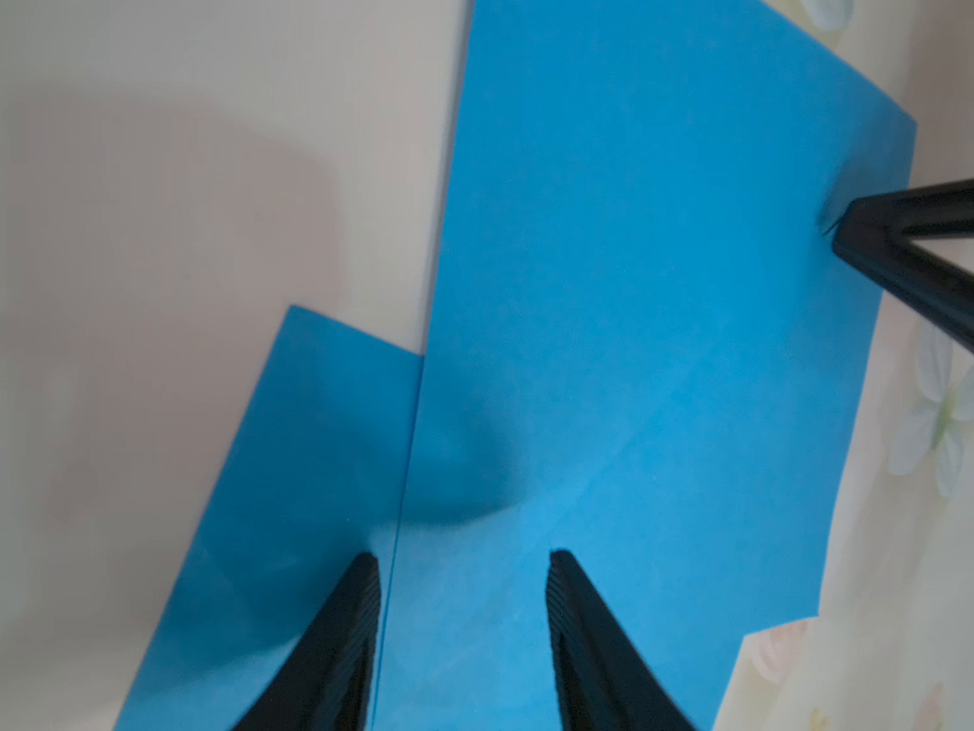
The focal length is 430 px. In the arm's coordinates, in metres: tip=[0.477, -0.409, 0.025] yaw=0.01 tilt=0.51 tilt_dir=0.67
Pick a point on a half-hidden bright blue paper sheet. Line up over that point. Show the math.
Half-hidden bright blue paper sheet: at (650, 321)
Spot straight below the gripper: (453, 550)
Gap right in the picture ≈ 0.059 m
Gap up in the picture ≈ 0.048 m
Picture right, in the arm's axes = (cos(yaw), sin(yaw)) = (cos(0.01), sin(0.01)) = (1.000, 0.010)
Picture up, in the arm's axes = (-sin(yaw), cos(yaw)) = (-0.010, 1.000)
Move = gap right × picture right + gap up × picture up = 0.059 × (1.000, 0.010) + 0.048 × (-0.010, 1.000) = (0.059, 0.049) m
New position = tip + move = (0.477, -0.409) + (0.059, 0.049) = (0.536, -0.360) m
Length of the move = √(0.059² + 0.049²) = 0.077 m
Already lined up (within 0.02 m)? 0.077 ≥ 0.02, so no
